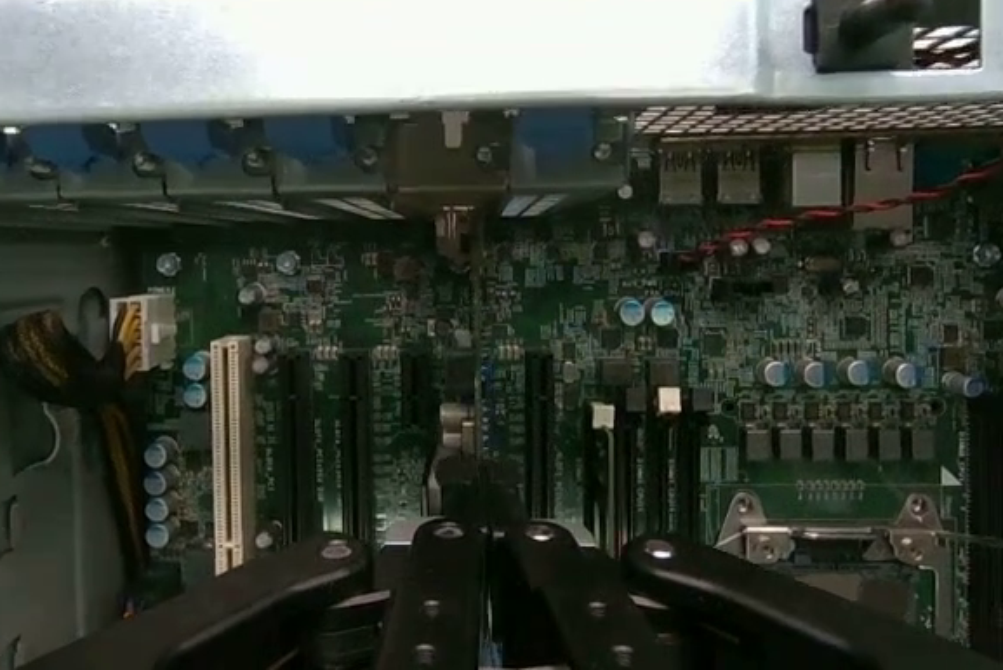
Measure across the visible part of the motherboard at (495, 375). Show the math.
Actual size ≈ 26.4 cm
Endpoints: (180, 354), (969, 409)
Apparent size = √((969 - 180)² + (409 - 354)²) = 791 px
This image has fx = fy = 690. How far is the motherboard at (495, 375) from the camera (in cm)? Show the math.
Depth = focal length × actual size / apparent size = 690 × 26.4 / 791 = 23.0 cm
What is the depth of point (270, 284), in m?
0.234
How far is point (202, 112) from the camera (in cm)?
8.3
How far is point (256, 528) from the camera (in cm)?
23.0
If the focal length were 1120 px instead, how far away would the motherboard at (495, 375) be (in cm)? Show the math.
Depth = focal length × actual size / apparent size = 1120 × 26.4 / 791 = 37.4 cm
